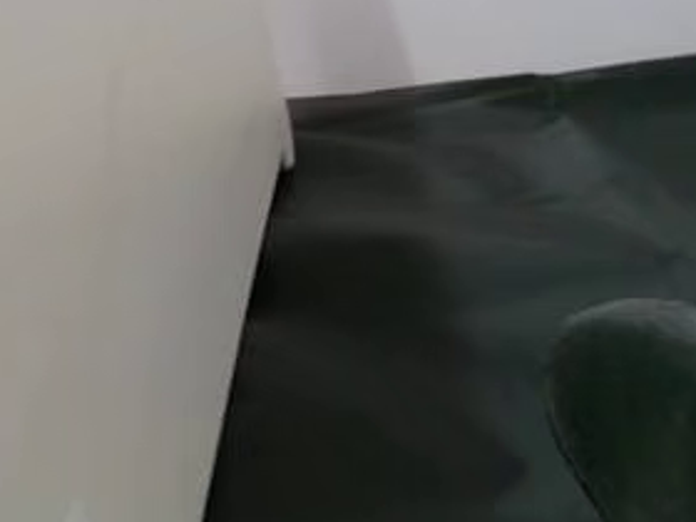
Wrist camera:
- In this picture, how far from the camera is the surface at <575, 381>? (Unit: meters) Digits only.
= 0.104
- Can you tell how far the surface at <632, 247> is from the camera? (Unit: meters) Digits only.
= 0.390
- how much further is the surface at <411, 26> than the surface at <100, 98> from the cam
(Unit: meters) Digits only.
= 0.399
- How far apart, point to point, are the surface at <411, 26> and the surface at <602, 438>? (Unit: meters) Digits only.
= 0.531
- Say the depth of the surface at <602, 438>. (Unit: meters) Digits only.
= 0.099
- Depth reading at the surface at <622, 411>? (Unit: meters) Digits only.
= 0.095
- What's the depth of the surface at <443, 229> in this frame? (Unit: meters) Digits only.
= 0.415
